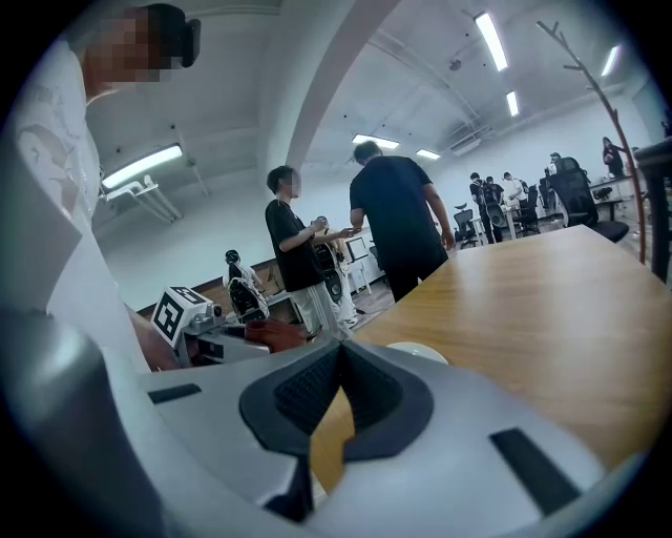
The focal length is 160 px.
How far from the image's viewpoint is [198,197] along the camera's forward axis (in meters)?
2.265

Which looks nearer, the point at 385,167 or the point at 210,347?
the point at 210,347

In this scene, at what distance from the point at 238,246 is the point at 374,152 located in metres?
2.644

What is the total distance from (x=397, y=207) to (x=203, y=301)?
1.012 meters

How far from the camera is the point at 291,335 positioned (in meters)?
0.201

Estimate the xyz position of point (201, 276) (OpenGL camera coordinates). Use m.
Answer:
(-2.342, -0.175, -2.205)

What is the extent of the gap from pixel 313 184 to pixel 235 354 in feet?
13.544

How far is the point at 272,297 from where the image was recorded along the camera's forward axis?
2.637 meters

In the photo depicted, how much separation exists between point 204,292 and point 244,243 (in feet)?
3.683

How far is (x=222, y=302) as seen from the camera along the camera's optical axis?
7.563 ft

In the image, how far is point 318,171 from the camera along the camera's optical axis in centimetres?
381.1

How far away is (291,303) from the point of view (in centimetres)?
281.0

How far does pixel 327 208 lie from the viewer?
370.6 centimetres

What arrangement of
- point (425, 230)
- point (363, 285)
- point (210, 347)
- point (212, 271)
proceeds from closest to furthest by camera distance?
point (210, 347)
point (425, 230)
point (212, 271)
point (363, 285)

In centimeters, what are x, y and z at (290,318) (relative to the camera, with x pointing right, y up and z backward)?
(-87.6, -95.1, -274.0)

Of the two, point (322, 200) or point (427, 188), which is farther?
point (322, 200)

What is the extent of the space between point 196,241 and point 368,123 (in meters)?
4.655

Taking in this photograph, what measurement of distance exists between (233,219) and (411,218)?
9.915ft

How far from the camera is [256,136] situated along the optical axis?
6.911 feet

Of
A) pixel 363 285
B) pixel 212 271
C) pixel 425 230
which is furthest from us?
pixel 363 285

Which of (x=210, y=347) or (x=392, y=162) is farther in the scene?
(x=392, y=162)

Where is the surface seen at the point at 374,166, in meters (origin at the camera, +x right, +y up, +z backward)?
(0.240, 0.671, -0.948)

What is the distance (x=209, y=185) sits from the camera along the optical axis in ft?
7.684
